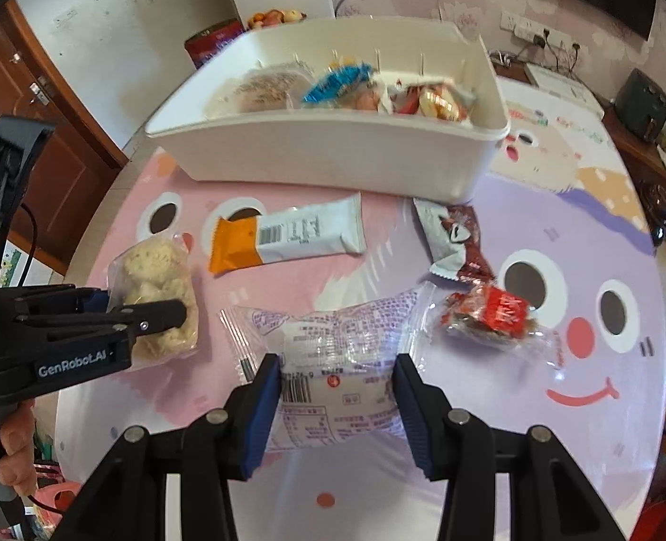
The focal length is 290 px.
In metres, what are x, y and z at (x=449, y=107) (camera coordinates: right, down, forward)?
(0.089, -0.127, 0.185)

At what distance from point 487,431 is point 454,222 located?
163 millimetres

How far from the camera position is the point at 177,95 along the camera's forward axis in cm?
23.7

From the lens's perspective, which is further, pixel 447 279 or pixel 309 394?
pixel 447 279

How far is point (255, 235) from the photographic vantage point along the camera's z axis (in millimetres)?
218

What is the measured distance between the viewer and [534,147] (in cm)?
24.1

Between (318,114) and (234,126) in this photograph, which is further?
(234,126)

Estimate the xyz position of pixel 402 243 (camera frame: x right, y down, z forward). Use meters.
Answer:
(0.053, -0.021, 0.216)

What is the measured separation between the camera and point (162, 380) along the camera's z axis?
0.200m

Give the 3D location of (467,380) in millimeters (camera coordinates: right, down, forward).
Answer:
(89, 72, 167)

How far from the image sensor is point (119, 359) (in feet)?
0.344

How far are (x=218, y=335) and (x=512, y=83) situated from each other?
0.489 meters

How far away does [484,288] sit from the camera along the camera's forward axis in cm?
16.0

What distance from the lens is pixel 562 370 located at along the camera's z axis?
0.503 feet

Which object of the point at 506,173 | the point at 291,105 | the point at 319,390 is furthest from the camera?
the point at 291,105

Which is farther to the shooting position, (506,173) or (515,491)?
(506,173)

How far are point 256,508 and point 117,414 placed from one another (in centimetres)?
16.0

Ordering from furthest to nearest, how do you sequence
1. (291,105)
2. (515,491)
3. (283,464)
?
(291,105), (283,464), (515,491)

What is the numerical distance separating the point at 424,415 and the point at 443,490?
0.410ft

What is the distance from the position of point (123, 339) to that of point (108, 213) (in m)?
1.835

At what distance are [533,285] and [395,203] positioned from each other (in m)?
0.130

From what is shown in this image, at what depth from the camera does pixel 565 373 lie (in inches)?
5.97

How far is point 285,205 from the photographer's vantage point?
25.0 centimetres
